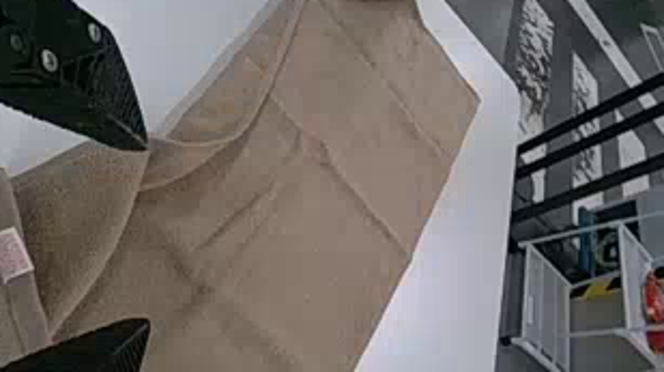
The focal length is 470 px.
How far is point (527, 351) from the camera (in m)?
2.109
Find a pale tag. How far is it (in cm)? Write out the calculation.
Location: (13, 254)
Edge pixels: (1, 230), (18, 276)
Size in the image = sqrt((18 - 1)**2 + (276 - 230)**2) = 49 px
Actual size ~ 3.2 cm
Depth = focal length * actual size / size in the image = 470 * 3.2 / 49 = 30.7 cm
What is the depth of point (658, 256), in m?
2.210
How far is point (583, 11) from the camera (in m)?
4.658
